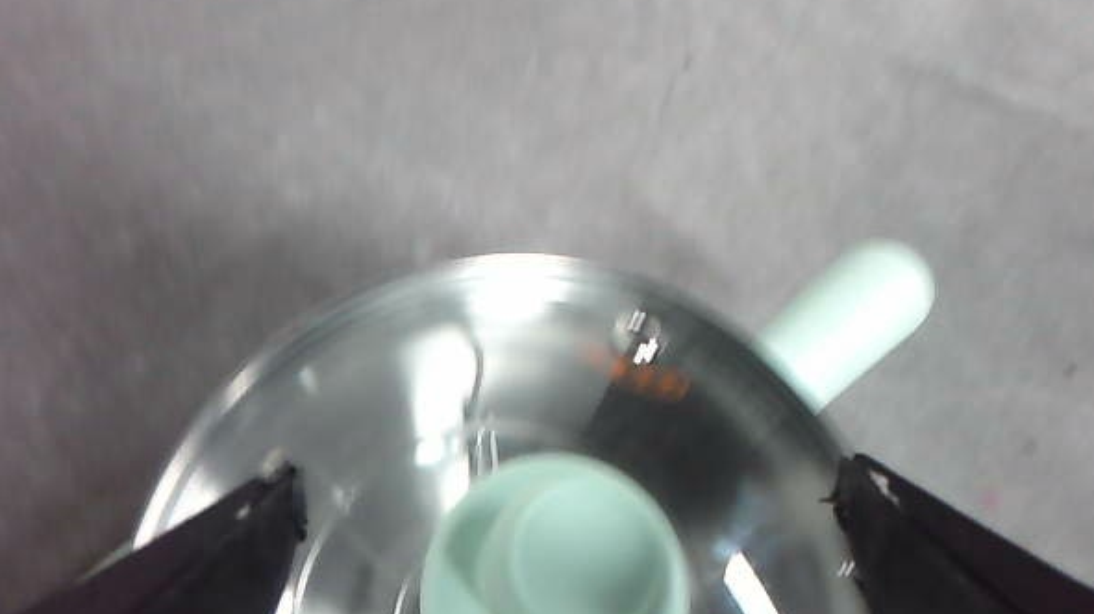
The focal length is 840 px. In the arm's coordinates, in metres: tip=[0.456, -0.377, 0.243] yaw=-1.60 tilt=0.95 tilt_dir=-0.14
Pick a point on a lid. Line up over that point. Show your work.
Lid: at (478, 365)
Going straight down, the gripper lands at: (562, 528)
Gap right in the image ≈ -0.015 m
Gap up in the image ≈ 0.056 m
Image right, in the arm's axes = (cos(yaw), sin(yaw)) = (cos(-1.60), sin(-1.60)) = (-0.029, -1.000)
Image up, in the arm's axes = (-sin(yaw), cos(yaw)) = (1.000, -0.029)
Move = gap right × image right + gap up × image up = -0.015 × (-0.029, -1.000) + 0.056 × (1.000, -0.029) = (0.056, 0.013) m
New position = tip + move = (0.456, -0.377) + (0.056, 0.013) = (0.512, -0.364) m
Distance to move = √(0.056² + 0.013²) = 0.057 m
Lined up already (within 0.02 m)? 0.057 ≥ 0.02, so no
